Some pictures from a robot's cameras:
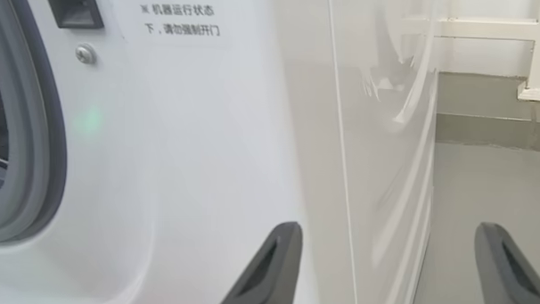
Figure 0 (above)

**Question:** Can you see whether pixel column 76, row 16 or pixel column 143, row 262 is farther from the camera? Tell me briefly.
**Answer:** I'd go with pixel column 143, row 262.

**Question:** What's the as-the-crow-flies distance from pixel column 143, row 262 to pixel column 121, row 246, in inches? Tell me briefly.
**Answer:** Estimated: 1.3 inches.

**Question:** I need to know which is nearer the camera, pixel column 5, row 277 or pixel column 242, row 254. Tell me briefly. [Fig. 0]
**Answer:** Closer: pixel column 242, row 254

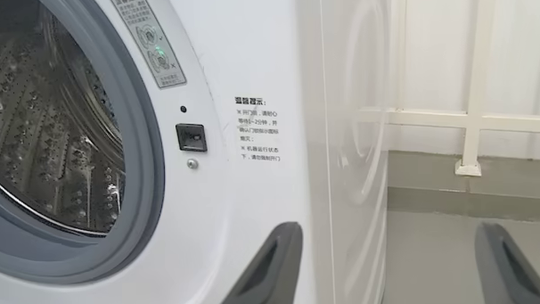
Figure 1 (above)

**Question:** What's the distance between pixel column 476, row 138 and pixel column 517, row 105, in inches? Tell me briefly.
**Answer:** Estimated: 6.5 inches.

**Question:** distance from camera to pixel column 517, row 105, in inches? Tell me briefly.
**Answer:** Depth: 45.1 inches.

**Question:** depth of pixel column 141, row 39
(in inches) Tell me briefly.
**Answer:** The camera is 14.0 inches from pixel column 141, row 39.

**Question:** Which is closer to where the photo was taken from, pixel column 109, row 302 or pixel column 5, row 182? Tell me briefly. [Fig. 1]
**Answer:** Pixel column 109, row 302, I think.

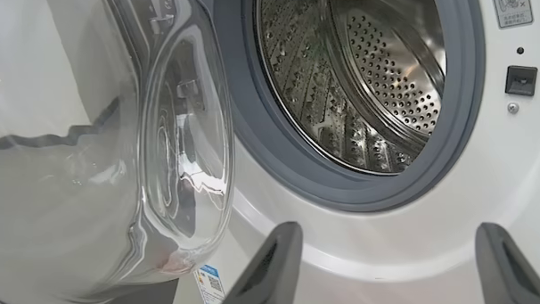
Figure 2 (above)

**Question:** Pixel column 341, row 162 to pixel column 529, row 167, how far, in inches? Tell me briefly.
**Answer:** About 11.1 inches apart.

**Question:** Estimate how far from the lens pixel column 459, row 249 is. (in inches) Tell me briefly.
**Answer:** It's about 15.5 inches away.

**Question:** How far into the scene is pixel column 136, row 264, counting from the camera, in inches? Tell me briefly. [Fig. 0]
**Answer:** The camera is 10.8 inches from pixel column 136, row 264.

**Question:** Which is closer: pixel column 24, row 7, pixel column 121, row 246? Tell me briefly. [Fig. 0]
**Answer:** That would be pixel column 24, row 7.

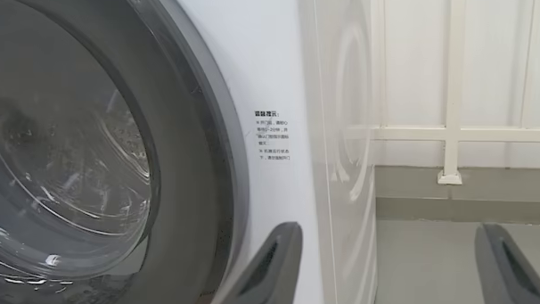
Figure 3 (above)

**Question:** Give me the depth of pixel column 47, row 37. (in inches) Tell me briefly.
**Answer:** That's 19.3 inches.

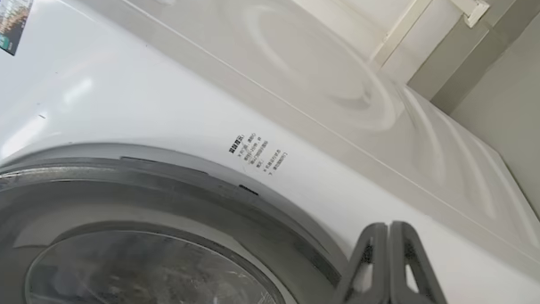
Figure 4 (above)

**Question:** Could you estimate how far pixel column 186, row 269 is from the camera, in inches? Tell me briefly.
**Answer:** Pixel column 186, row 269 sits about 21.9 inches away.

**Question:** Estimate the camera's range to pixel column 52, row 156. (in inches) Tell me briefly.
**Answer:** It's about 18.0 inches away.

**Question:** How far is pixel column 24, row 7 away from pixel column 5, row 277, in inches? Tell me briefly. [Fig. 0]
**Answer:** Best guess: 9.5 inches.

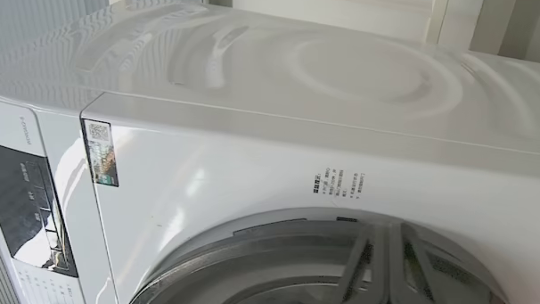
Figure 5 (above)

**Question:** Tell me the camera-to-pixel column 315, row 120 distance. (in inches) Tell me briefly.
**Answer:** Roughly 17.8 inches from the viewpoint.

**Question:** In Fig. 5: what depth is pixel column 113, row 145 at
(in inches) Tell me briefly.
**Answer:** Its depth is about 17.2 inches.

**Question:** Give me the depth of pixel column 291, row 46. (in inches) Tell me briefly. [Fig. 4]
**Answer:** Approximately 24.6 inches.

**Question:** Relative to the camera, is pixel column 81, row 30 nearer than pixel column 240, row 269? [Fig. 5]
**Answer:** no

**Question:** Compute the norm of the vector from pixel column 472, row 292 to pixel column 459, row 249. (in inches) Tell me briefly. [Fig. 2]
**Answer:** 1.7 inches or so.

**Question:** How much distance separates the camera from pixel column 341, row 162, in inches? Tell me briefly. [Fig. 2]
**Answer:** 22.8 inches or so.

